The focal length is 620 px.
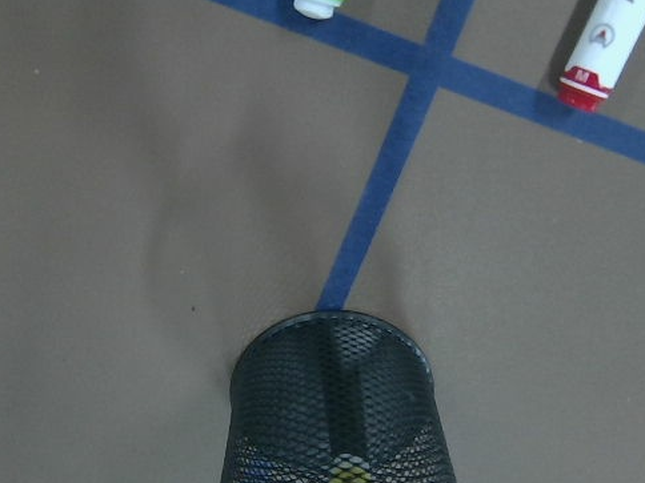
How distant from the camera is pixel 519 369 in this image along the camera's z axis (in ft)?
0.815

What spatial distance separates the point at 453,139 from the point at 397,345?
7.9 centimetres

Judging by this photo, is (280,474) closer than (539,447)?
Yes

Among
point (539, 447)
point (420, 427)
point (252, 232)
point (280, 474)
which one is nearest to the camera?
point (280, 474)

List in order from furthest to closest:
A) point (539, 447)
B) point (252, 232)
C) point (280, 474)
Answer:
point (539, 447), point (252, 232), point (280, 474)

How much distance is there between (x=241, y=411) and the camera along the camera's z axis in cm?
21.4

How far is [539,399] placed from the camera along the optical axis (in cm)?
25.5

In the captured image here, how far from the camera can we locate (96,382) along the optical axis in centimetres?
24.8

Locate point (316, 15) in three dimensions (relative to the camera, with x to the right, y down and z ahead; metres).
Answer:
(-0.002, -0.067, 0.186)

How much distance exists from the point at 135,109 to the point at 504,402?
0.601 ft

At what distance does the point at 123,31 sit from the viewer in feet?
0.636

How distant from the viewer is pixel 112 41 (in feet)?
0.640

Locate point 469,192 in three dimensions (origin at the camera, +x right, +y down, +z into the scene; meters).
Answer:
(0.052, -0.017, 0.217)

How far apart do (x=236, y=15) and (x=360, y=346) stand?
0.389 ft

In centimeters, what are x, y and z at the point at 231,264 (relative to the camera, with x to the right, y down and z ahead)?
(-3.3, 0.8, 22.7)

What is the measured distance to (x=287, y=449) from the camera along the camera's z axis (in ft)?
0.607

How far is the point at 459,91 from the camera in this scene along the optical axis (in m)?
0.203

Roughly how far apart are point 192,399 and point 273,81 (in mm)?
133

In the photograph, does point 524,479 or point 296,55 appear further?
point 524,479

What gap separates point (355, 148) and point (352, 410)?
87 millimetres

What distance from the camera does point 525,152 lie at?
21.1 centimetres

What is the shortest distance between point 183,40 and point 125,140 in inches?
1.52

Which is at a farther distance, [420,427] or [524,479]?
[524,479]
